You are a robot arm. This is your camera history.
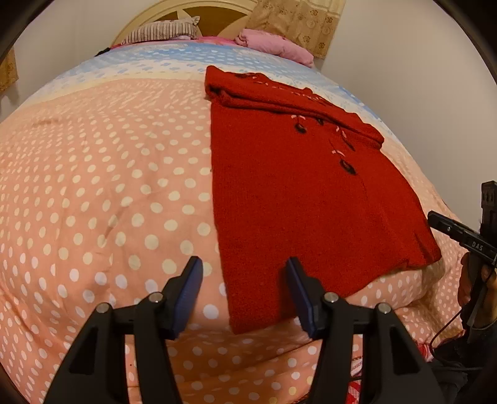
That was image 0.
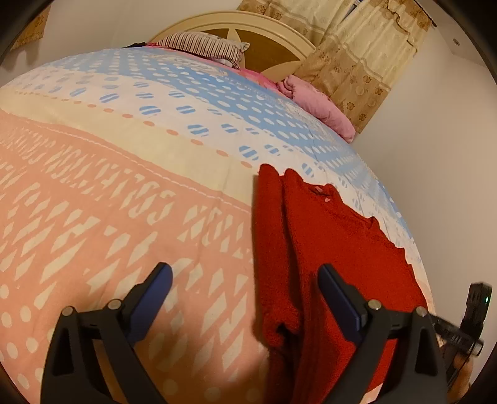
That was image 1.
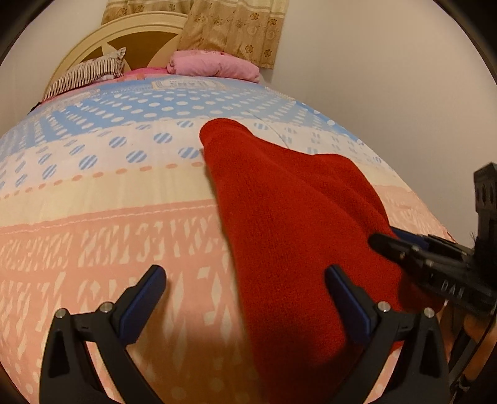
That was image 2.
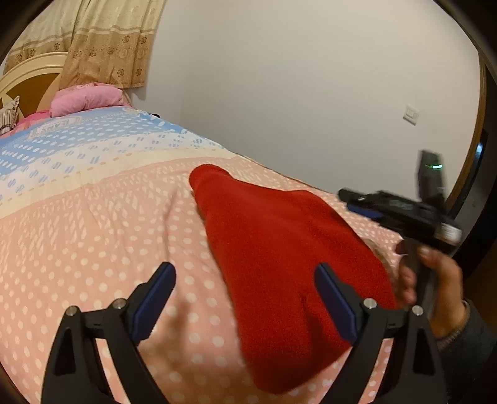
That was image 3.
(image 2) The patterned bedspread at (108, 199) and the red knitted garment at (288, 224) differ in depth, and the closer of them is the red knitted garment.
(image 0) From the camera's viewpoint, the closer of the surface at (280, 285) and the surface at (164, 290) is the surface at (164, 290).
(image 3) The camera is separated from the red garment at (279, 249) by 18 centimeters.
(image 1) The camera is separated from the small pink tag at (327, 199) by 26 centimeters.
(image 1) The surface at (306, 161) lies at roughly 33 centimeters from the camera.
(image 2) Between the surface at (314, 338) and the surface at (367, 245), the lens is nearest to the surface at (314, 338).
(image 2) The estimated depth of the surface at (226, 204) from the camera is 14 centimeters.
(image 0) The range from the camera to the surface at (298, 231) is 15 centimeters.
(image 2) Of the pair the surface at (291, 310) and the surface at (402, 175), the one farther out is the surface at (402, 175).
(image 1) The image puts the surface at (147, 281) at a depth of 8 centimeters.
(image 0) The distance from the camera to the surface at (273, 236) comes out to 14 centimeters.
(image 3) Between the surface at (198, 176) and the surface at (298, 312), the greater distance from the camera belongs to the surface at (198, 176).
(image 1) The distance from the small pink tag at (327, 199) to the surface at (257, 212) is 15 centimeters.
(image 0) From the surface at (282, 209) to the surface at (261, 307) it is 8 centimeters.
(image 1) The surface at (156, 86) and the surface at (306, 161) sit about 31 centimeters from each other.
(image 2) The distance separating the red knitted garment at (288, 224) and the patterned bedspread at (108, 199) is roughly 17 centimeters.
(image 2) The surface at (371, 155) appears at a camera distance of 46 centimeters.
